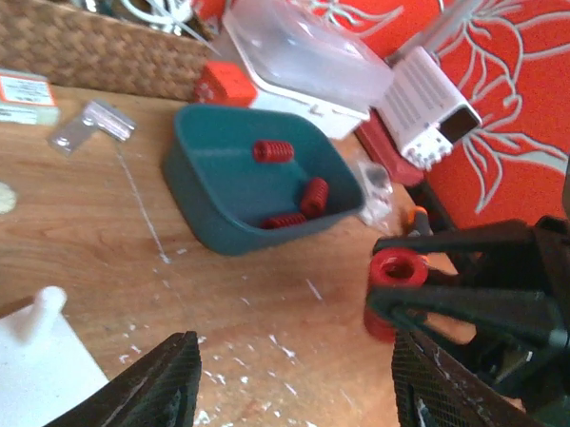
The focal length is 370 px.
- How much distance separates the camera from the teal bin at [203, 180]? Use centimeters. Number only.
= 32.5
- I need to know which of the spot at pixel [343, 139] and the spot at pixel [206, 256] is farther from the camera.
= spot at pixel [343, 139]
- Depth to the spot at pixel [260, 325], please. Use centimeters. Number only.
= 35.0
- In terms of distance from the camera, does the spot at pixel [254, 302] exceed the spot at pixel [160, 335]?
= Yes.
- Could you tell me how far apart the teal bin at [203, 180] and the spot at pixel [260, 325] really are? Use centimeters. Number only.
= 14.5
